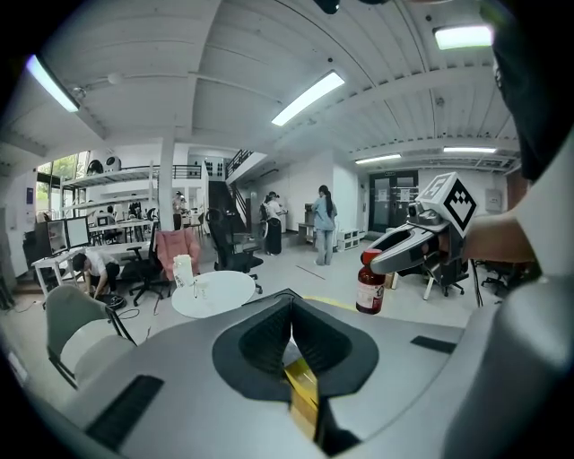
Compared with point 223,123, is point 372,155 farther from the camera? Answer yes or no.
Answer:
Yes.
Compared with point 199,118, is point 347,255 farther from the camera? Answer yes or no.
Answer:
Yes.
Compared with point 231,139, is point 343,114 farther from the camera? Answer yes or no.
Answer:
No.
